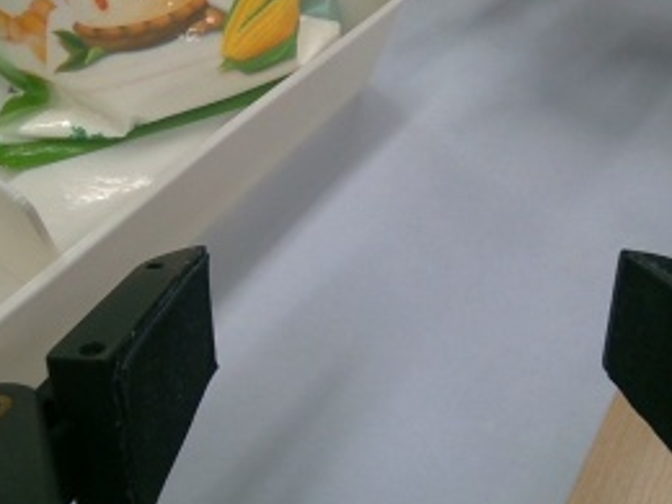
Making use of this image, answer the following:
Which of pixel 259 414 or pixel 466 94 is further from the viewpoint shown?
pixel 466 94

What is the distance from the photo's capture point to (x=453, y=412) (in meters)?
0.173

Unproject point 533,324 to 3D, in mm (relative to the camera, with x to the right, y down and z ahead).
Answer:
(70, 26, 195)

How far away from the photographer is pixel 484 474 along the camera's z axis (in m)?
0.164

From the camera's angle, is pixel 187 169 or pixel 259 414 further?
pixel 259 414

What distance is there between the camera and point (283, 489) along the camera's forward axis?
15.3 cm

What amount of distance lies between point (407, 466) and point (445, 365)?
0.036m

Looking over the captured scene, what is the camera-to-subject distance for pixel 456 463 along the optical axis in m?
0.165

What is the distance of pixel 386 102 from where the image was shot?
24.3 cm

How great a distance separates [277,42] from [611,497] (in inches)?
7.75

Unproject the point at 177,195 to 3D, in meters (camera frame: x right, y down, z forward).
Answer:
(-0.041, -0.015, 0.147)

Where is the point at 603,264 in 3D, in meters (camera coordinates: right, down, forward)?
(0.105, 0.005, 0.215)

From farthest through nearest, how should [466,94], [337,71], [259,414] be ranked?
1. [466,94]
2. [337,71]
3. [259,414]

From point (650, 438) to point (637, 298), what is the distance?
13.6 centimetres

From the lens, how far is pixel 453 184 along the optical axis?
0.224 m

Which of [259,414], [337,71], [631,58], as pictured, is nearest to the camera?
[259,414]

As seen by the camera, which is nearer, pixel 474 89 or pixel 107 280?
pixel 107 280

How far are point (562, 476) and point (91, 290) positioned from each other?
145mm

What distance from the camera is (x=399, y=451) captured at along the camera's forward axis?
0.538 feet

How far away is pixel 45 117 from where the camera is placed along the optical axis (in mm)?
199

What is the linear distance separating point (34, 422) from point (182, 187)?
0.300ft

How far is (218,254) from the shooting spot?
189 millimetres

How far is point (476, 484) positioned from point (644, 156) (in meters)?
0.177
